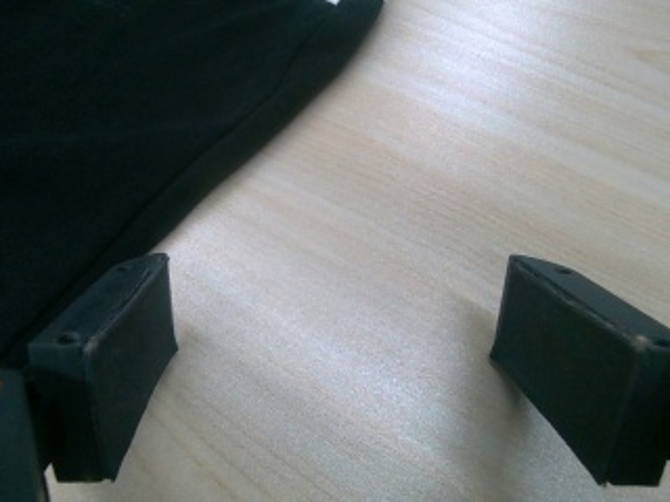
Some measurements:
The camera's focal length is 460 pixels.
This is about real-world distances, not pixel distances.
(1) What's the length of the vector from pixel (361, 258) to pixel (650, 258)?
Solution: 8cm.
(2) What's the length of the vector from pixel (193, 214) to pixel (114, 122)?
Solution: 4cm.
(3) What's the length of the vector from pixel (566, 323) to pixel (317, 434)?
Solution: 6cm.
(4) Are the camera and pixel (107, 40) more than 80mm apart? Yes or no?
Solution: Yes.
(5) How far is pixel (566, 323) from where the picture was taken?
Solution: 8cm.
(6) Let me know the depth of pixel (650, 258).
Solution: 14cm.
